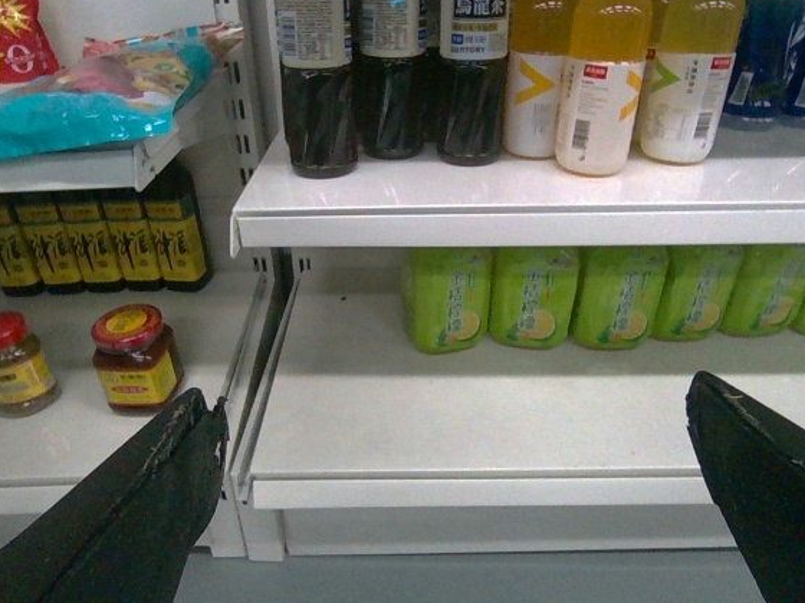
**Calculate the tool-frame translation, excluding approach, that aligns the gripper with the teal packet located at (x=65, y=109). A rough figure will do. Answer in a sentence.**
Move the gripper 24cm left and 5cm down.

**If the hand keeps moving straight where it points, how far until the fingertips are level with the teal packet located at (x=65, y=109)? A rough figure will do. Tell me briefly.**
Close to 35cm.

